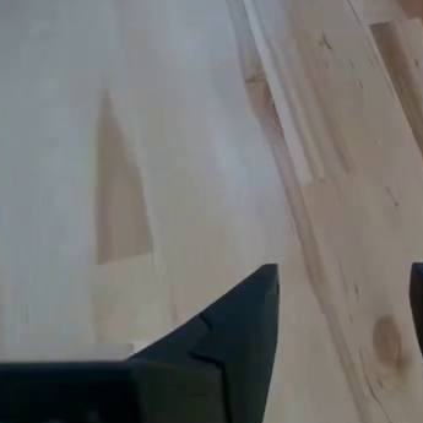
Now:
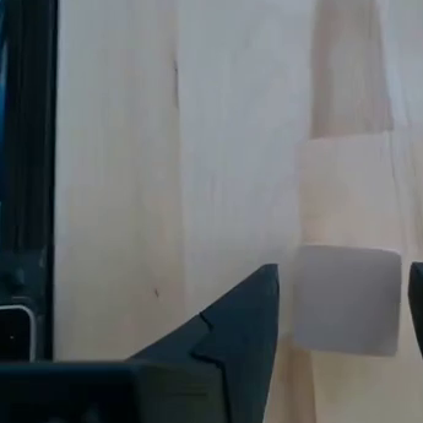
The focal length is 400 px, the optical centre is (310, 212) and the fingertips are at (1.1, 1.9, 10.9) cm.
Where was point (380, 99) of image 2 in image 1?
[145, 231]
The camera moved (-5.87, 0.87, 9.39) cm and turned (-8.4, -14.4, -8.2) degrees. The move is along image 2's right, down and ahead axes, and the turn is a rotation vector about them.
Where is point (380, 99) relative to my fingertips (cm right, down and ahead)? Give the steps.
Same point in image 1: (145, 231)
Lens distortion: small
Without the rotation = (145, 231) rotated by (8.4, 14.4, 8.2) degrees = (256, 157)
Shift in x = 256 - 380 = -124 px
Pixels from centre = 256 - 310 = -54 px
Depth = (focal length · move right - pixels from centre · move ahead) / shift = (400 · (-5.87) - (-54) · 9.39) / (-124) = (-2348 - (-507.06)) / (-124) = -1840.94 / (-124) = 14.8 cm
Right of the camera = (x - centre x) · depth / focal length = (380 - 310) · 14.8 / 400 = 2.6 cm
Down from the camera = (y - centre y) · depth / focal length = (99 - 212) · 14.8 / 400 = -4.2 cm
From the fingertips = (right, down, depth) - fingertips = (2.6, -4.2, 14.8) - (1.1, 1.9, 10.9) = (1.5, -6.1, 3.9) cm
Between the fingers? no
